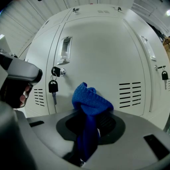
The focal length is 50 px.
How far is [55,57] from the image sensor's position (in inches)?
5.34

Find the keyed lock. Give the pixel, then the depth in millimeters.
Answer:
(53, 86), 95 millimeters

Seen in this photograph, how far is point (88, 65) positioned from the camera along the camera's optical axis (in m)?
0.113

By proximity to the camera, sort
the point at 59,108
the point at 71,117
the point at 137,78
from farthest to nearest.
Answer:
the point at 59,108, the point at 137,78, the point at 71,117

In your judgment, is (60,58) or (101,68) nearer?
(101,68)

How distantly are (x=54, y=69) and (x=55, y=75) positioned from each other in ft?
0.045

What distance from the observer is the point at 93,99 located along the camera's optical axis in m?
0.075

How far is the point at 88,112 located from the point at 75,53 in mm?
144

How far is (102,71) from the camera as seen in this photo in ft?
0.349

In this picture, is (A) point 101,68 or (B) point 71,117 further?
(A) point 101,68

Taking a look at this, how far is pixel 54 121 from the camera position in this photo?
5.2cm

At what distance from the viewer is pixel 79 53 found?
0.119m

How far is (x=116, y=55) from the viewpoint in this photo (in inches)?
3.88

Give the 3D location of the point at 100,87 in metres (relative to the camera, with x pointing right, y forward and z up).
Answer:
(0.035, 0.107, -0.005)

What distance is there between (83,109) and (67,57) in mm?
133

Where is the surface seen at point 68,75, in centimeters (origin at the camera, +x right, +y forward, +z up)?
(-4.1, 12.3, 2.4)

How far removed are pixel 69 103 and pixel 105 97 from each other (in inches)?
3.52

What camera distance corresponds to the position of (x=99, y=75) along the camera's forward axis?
10.8 centimetres
